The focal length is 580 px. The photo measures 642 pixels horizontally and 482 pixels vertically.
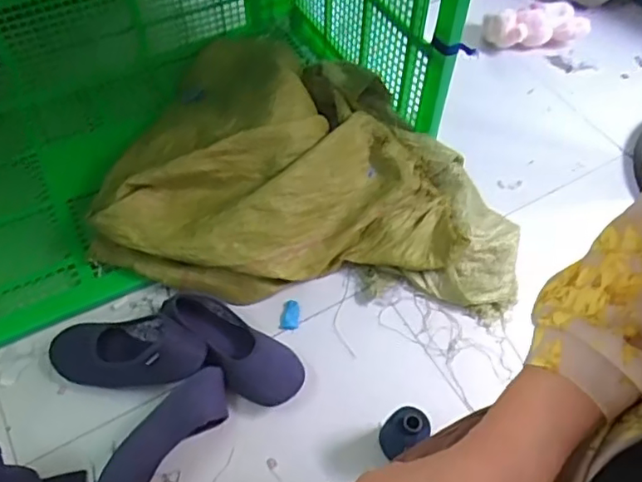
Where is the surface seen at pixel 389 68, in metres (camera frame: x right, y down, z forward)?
(0.130, -0.326, 1.101)

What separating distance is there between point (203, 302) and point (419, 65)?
21.40 inches

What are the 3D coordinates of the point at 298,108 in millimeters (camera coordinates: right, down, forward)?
(-38, -226, 992)

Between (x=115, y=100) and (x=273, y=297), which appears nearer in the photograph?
(x=273, y=297)

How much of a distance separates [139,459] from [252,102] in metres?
0.592

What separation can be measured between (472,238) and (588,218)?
13.83 inches

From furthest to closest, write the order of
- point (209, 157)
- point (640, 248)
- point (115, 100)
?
point (115, 100) > point (209, 157) > point (640, 248)

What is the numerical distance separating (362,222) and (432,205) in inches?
5.09

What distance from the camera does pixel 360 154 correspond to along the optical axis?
1.018 m

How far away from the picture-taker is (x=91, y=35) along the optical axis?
3.767ft

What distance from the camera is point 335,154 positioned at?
981mm

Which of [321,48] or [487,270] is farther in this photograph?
[321,48]

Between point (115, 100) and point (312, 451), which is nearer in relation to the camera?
point (312, 451)

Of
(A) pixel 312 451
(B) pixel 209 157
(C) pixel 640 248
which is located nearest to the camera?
(C) pixel 640 248

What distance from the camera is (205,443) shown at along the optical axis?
85.5cm

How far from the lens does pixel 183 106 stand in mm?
1072

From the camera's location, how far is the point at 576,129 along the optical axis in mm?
1313

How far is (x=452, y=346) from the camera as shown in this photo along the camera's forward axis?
941 millimetres

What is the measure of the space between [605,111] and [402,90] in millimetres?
542

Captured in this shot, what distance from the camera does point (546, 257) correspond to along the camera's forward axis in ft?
3.957

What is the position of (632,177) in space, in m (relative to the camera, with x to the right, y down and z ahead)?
(0.640, -0.131, 1.197)

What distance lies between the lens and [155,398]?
855 mm

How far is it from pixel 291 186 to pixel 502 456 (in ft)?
2.286
